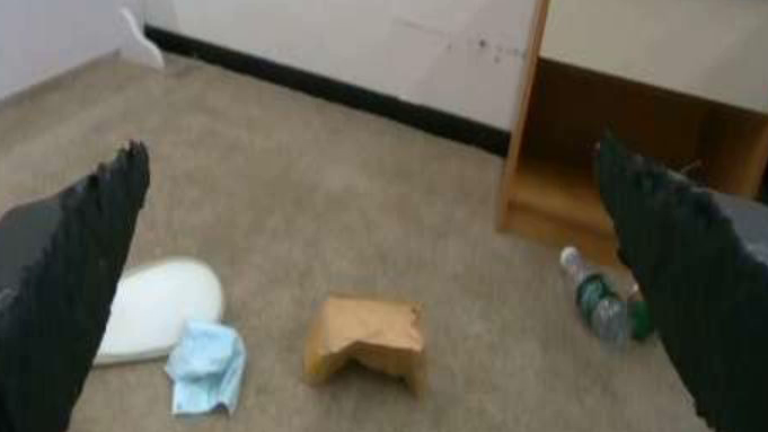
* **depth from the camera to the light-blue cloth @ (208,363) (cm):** 69
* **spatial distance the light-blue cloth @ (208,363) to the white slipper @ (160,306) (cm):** 11
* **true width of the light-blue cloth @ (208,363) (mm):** 100
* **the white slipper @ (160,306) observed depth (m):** 0.75
